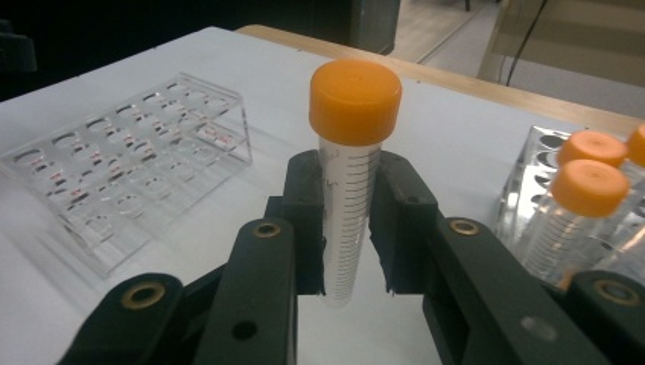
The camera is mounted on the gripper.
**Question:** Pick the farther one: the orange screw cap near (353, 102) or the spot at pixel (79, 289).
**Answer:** The spot at pixel (79, 289)

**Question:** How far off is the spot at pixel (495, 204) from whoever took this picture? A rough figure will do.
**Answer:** 285mm

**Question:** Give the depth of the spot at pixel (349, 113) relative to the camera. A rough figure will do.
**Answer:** 67mm

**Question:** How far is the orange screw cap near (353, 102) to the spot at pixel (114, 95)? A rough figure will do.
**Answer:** 453mm

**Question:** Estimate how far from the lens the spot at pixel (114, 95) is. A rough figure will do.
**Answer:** 417mm

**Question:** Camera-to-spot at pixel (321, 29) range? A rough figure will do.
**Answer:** 1481mm

